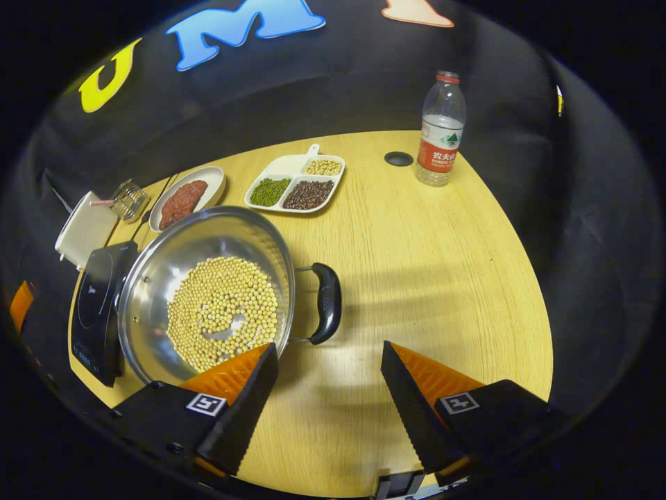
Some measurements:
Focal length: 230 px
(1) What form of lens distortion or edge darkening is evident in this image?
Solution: The image shows wide-angle fisheye distortion, with the corners darkened to black.
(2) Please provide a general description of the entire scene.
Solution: A light wooden table holds a metal pot containing pale round beans, a divided dish of assorted beans, a plate of reddish food and a plastic bottle. A black flat appliance stands at the left, and two gripper fingers extend into view from the bottom. Dark material surrounds the table, with large colourful letters visible at the top.
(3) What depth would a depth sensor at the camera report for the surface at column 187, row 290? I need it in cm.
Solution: 27.8
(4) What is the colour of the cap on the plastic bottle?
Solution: The cap of the bottle is red.
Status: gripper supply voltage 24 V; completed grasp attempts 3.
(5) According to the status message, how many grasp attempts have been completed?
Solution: 3 grasp attempts
